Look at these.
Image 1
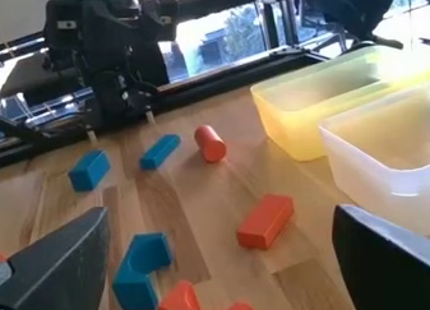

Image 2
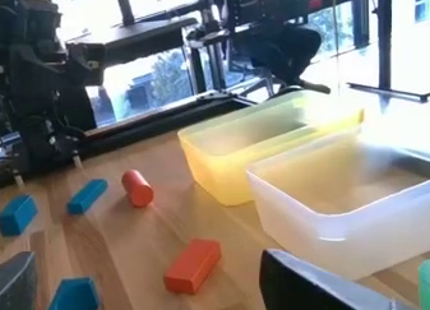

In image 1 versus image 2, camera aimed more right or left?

left

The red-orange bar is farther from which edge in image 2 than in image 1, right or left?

right

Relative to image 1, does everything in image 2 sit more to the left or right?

left

